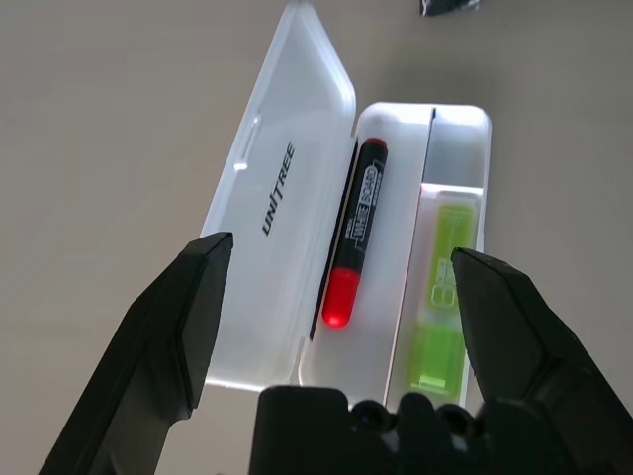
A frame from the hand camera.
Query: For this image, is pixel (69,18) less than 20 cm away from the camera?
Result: No.
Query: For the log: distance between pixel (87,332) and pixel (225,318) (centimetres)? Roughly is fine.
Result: About 16 cm apart.
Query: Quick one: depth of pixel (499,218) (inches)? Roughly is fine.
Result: Somewhere near 9 in.
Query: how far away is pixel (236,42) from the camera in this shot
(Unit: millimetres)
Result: I'd say 369 mm.
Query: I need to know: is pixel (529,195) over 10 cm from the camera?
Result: Yes.
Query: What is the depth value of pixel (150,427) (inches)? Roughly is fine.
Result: Roughly 3 in.
